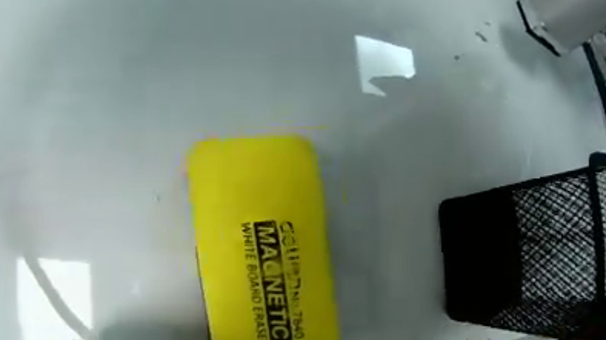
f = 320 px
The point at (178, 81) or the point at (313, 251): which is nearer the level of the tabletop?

The point at (178, 81).

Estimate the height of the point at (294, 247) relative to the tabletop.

Approximately 2.7 cm.

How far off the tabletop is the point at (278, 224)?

Approximately 2.7 cm.

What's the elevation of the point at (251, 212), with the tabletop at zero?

Approximately 2.7 cm.

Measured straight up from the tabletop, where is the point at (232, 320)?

Approximately 2.6 cm.

